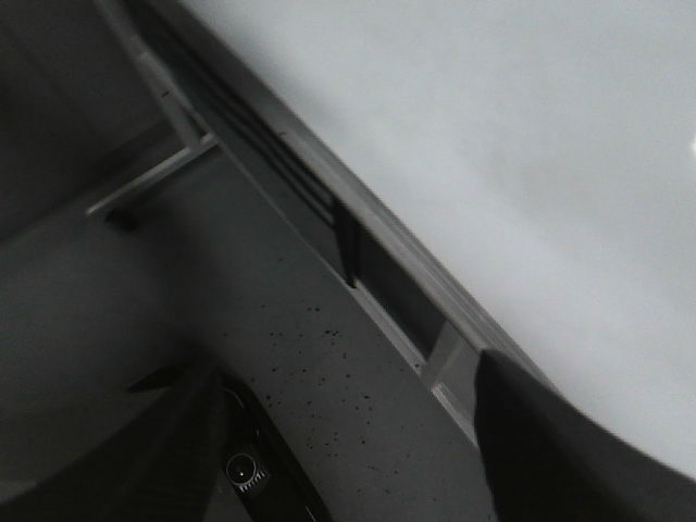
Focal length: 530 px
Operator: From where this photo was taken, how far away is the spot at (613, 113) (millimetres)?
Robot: About 223 millimetres
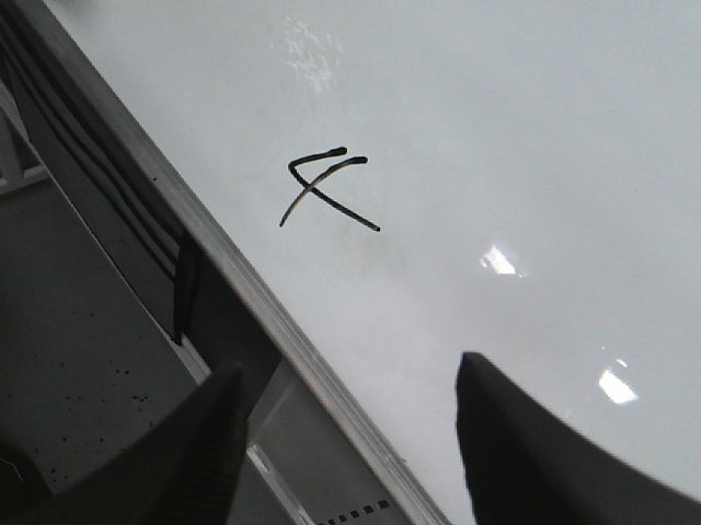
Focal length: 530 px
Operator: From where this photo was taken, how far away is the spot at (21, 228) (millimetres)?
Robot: About 1182 millimetres
